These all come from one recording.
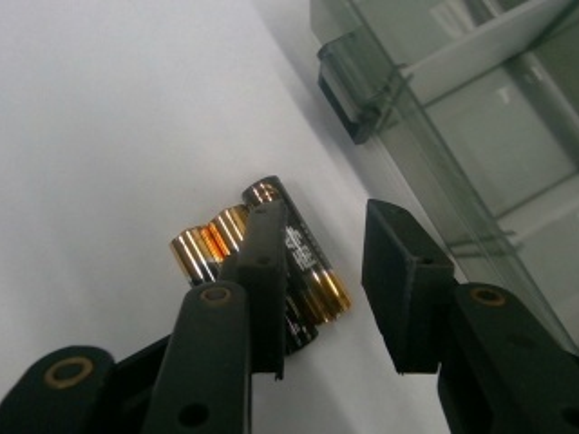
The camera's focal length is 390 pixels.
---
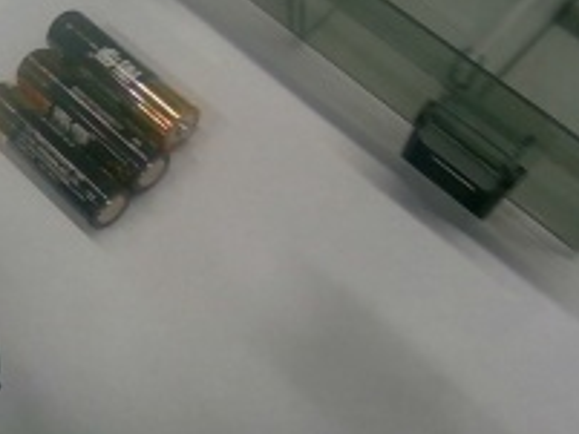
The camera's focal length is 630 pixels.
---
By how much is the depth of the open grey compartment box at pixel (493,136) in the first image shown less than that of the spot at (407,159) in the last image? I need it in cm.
2.7cm
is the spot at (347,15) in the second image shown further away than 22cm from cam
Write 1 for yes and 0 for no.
0
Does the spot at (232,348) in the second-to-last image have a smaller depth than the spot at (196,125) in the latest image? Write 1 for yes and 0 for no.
1
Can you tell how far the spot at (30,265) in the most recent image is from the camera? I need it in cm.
16.4cm
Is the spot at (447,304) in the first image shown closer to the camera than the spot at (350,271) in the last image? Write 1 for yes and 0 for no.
1
